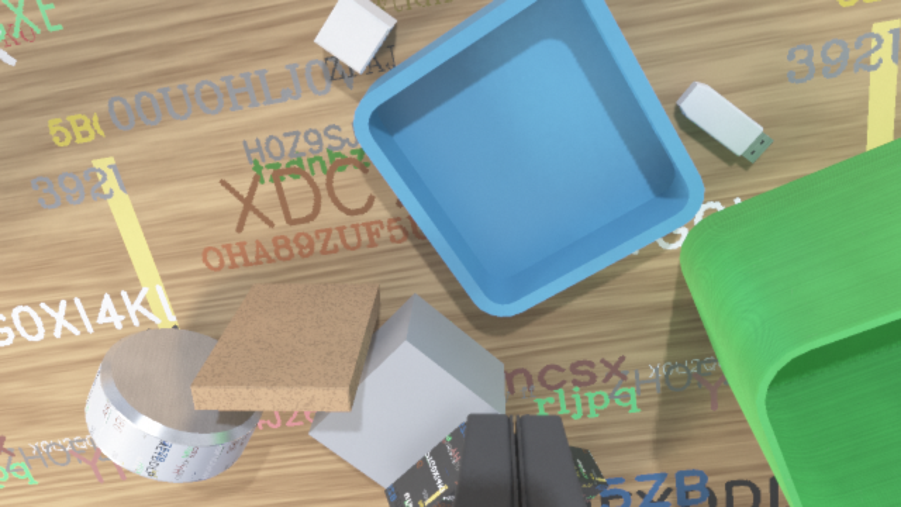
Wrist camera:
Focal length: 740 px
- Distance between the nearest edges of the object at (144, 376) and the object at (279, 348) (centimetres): 3.1
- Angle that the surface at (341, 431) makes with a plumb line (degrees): 90
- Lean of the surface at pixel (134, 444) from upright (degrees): 81
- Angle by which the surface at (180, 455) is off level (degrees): 21
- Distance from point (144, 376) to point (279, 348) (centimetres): 7.9
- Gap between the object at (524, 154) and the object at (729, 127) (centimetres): 0.8
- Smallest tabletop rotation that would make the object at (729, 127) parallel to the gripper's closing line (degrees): 34
